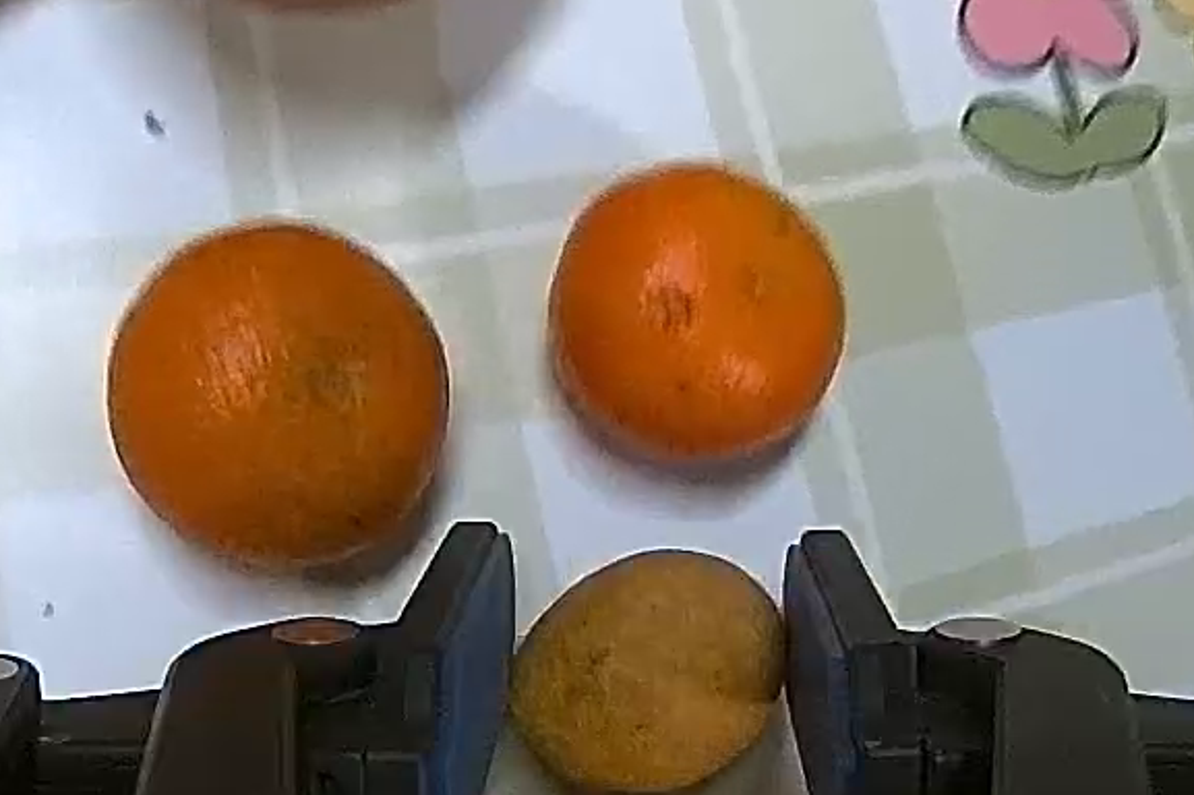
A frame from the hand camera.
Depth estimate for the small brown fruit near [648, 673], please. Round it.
0.14 metres.
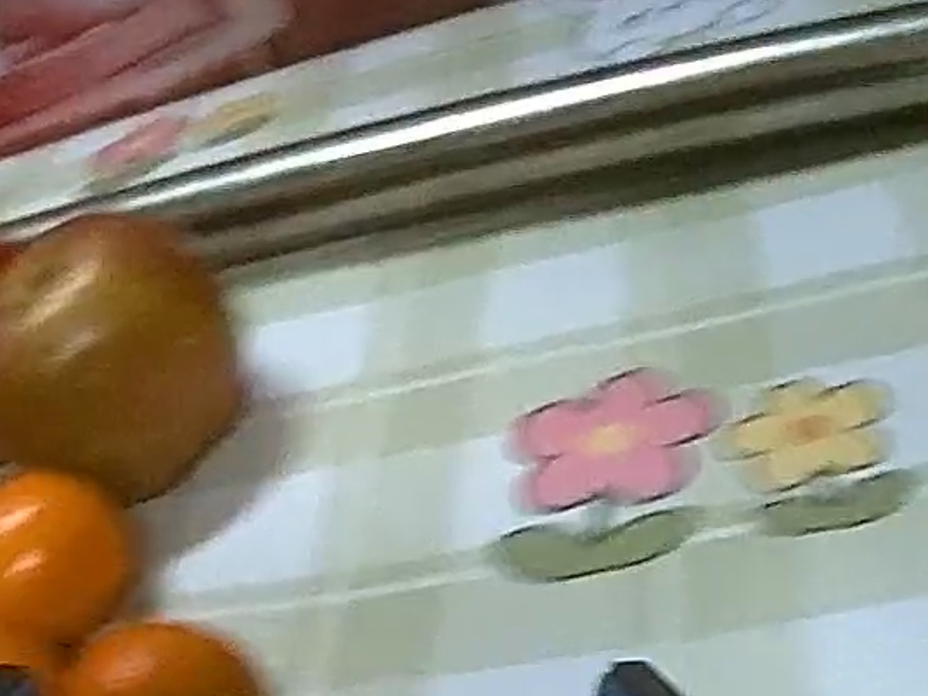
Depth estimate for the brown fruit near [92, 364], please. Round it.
0.27 metres.
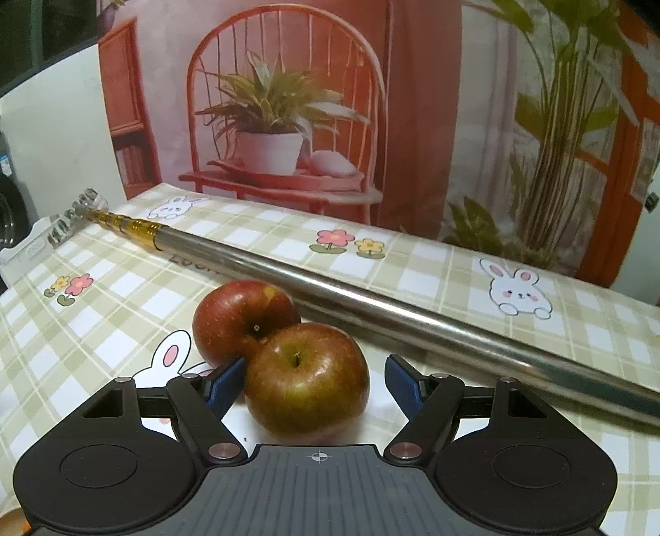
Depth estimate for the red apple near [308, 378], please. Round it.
0.13 metres.
